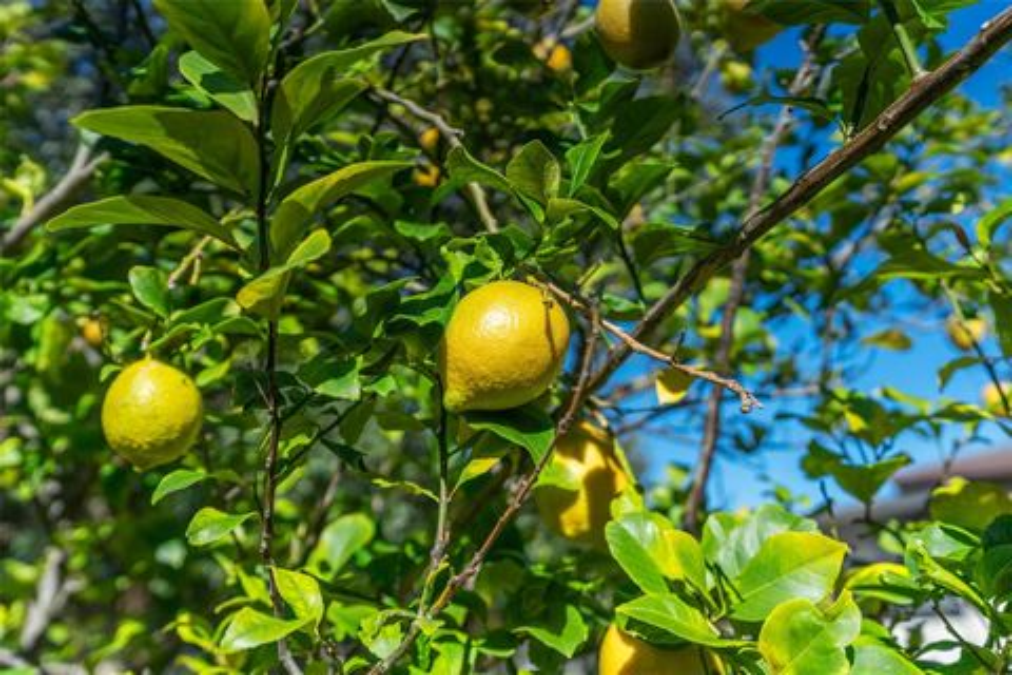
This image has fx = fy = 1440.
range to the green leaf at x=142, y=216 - 77.5 cm
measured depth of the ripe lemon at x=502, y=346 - 80.0 cm
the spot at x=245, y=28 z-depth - 71.8 cm
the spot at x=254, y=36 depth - 72.3 cm
